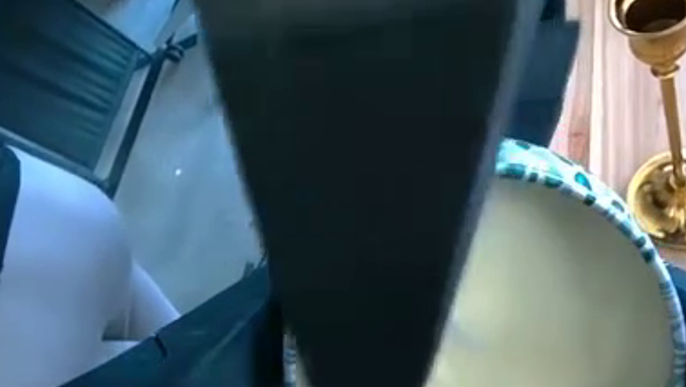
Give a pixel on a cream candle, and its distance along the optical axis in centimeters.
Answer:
(539, 346), 9.1 centimeters

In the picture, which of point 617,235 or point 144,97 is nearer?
point 617,235

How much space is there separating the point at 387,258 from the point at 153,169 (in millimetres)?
2139

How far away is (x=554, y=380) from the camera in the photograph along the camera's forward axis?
9.1 centimetres

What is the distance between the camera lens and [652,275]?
82 millimetres

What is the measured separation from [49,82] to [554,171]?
2.317m

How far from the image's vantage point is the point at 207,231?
182.2cm

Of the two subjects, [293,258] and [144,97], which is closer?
[293,258]

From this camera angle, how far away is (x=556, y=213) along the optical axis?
0.084 metres

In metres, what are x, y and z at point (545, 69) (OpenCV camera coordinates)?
(0.048, -0.029, 0.133)

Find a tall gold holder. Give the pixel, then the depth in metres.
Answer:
(670, 111), 0.261 metres

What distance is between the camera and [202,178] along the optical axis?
193.9cm

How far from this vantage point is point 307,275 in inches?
2.58

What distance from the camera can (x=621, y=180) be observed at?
376 mm

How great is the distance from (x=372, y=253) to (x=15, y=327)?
2.214ft

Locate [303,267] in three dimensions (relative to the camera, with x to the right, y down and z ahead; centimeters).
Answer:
(-0.4, 0.8, 6.5)

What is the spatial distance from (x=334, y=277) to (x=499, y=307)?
3.8 centimetres

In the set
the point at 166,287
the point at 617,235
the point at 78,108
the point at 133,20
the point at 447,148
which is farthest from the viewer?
the point at 133,20

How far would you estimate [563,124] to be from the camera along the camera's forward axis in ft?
1.359
